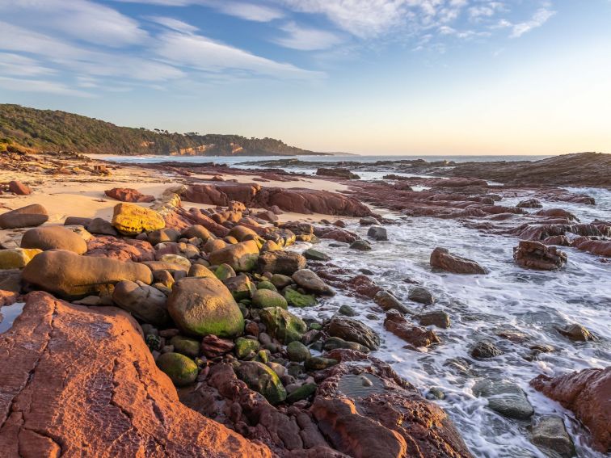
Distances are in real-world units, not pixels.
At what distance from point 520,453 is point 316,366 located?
189 cm

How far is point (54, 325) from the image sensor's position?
288cm

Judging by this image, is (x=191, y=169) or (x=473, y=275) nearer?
(x=473, y=275)

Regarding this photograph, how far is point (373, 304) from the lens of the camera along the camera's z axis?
18.9 feet

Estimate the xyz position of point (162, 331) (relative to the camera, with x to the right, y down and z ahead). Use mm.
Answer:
(-1523, 1096, 3750)

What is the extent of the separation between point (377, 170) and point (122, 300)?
53181 millimetres

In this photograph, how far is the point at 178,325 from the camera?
12.4 ft

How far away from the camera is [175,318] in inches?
147

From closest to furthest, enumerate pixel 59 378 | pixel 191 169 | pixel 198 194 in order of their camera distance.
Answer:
pixel 59 378 → pixel 198 194 → pixel 191 169

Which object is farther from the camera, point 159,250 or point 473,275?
point 473,275

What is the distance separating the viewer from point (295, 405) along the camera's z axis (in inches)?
121

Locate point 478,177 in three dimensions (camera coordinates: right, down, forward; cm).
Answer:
(1829, -546, 3706)

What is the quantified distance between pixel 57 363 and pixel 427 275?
6.58 m

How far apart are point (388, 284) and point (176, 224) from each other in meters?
5.00

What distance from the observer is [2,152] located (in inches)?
808

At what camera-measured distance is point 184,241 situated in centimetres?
702

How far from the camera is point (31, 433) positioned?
1.84 meters

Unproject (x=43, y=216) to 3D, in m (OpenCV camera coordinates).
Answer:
(-4.75, -0.23, 6.37)

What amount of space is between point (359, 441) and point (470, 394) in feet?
5.62

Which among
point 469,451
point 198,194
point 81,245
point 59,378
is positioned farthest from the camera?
point 198,194

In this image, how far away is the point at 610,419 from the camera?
2.94m

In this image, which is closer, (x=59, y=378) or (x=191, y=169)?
(x=59, y=378)

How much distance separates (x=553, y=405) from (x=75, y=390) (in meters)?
4.10
